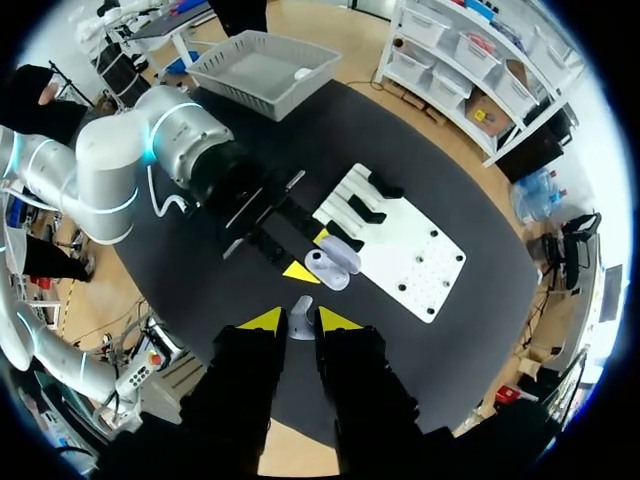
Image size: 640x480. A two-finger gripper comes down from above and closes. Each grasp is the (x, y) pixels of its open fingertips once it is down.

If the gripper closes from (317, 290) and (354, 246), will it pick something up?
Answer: Yes

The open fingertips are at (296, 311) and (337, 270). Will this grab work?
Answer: No

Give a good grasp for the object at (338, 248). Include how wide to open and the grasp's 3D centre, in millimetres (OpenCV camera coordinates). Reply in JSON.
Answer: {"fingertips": [[288, 238], [361, 274]], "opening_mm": 87, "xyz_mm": [19, 25, 226]}

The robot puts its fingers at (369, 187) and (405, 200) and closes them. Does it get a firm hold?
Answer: No

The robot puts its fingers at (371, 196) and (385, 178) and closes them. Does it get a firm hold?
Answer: Yes

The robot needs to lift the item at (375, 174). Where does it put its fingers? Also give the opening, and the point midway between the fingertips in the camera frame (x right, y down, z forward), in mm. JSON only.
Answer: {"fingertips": [[373, 197], [390, 180]], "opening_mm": 52, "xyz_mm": [134, -79, 356]}

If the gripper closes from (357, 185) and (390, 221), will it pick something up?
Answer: No

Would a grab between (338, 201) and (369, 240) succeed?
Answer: No

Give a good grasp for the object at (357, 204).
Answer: [[356, 222], [369, 204]]

